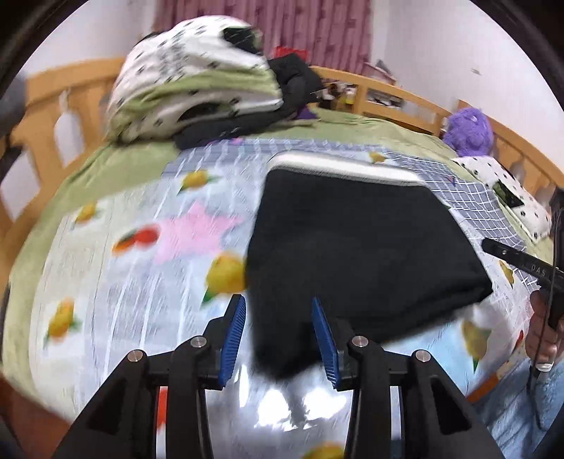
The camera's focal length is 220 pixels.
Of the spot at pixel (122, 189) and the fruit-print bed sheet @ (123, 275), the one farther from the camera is the spot at pixel (122, 189).
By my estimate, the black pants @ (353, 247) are 21.0 cm from the camera.
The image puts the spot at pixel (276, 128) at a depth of 68.0 cm.
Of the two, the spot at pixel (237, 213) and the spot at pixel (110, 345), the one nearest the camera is the spot at pixel (110, 345).
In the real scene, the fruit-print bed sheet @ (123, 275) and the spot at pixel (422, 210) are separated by 43.6 cm, point to point.
